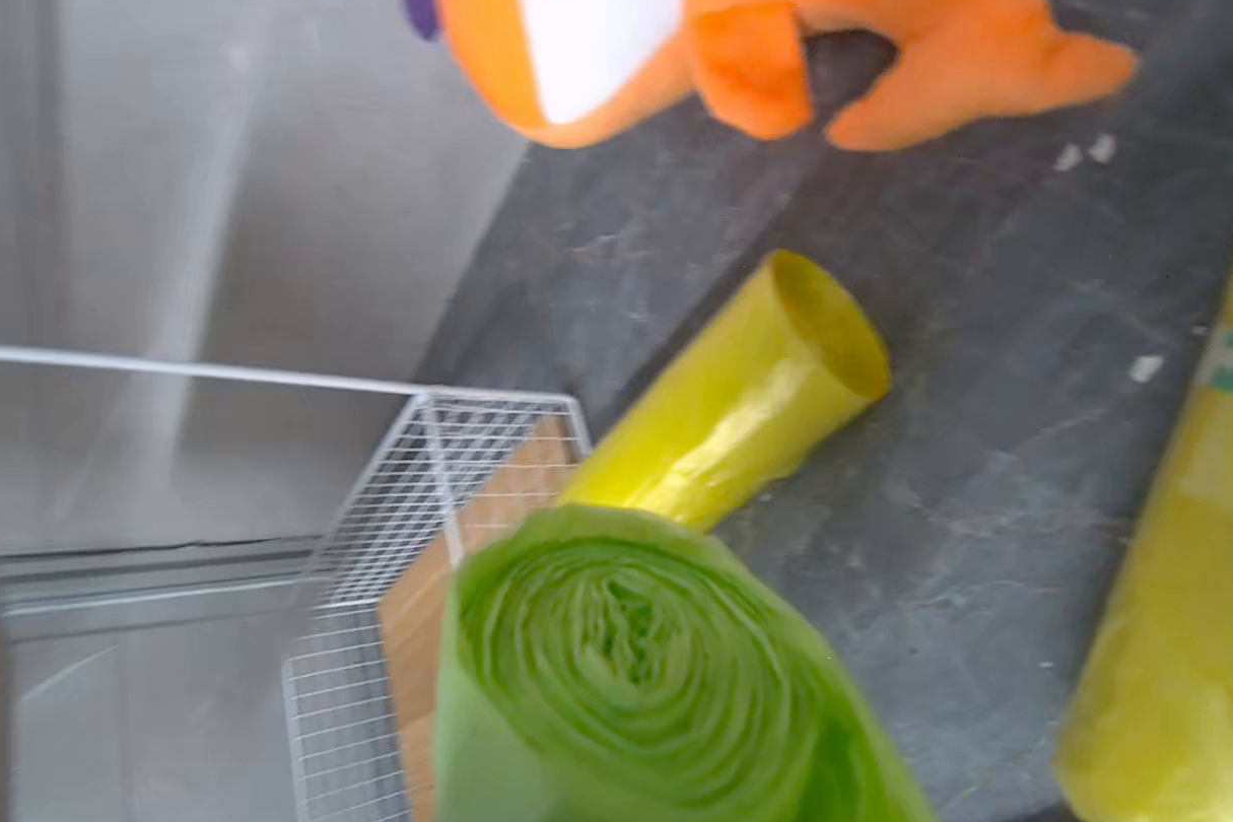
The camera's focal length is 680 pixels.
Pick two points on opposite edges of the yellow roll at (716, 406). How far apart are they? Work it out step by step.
Actual span ≈ 5.1 cm
Edges: (670, 364), (790, 473)
Span in pixels = sqrt((790 - 670)^2 + (473 - 364)^2) = 162 px
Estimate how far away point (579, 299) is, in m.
0.340
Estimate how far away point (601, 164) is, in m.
0.323
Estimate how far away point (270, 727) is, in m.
0.641
